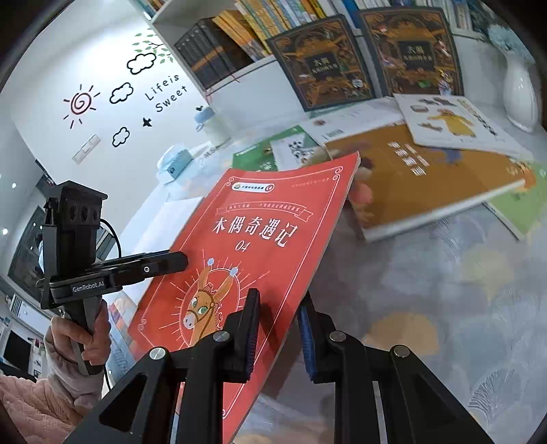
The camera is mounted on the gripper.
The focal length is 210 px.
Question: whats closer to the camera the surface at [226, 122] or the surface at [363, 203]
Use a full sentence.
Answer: Of the surface at [226, 122] and the surface at [363, 203], the one in front from the camera's view is the surface at [363, 203].

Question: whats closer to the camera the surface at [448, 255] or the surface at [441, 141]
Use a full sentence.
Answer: Of the surface at [448, 255] and the surface at [441, 141], the one in front from the camera's view is the surface at [448, 255].

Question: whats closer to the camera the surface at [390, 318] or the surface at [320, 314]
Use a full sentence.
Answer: Of the surface at [390, 318] and the surface at [320, 314], the one in front from the camera's view is the surface at [320, 314].

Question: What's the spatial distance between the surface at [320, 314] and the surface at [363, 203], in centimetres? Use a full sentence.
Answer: As the crow flies, the surface at [320, 314] to the surface at [363, 203] is 12.3 cm.

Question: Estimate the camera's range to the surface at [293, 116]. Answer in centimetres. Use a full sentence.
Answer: From where the picture was taken, the surface at [293, 116] is about 50.8 cm away.

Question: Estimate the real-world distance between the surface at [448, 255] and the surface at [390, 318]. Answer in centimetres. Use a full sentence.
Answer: The direct distance between the surface at [448, 255] and the surface at [390, 318] works out to 7.5 cm.

